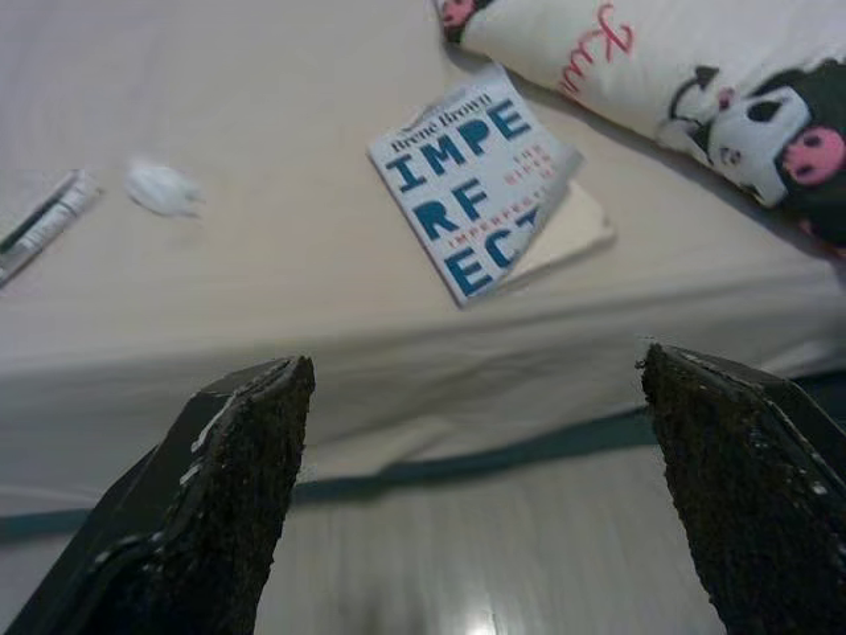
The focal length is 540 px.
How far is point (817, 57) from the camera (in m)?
0.433
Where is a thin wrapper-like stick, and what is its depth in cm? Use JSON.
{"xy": [46, 218], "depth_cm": 52.6}
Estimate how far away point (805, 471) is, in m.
0.062
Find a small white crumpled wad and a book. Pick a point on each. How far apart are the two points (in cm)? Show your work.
Small white crumpled wad: pixel (164, 189), depth ≈ 54.1 cm
Book: pixel (481, 179), depth ≈ 50.0 cm
Difference in the image plane ≈ 31.5 cm
Depth difference = 54.1 − 50.0 = 4.1 cm
Total distance = √(difference in the image plane² + depth difference²) = √(31.5² + 4.1²) = 31.8 cm
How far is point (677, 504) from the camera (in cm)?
9.4
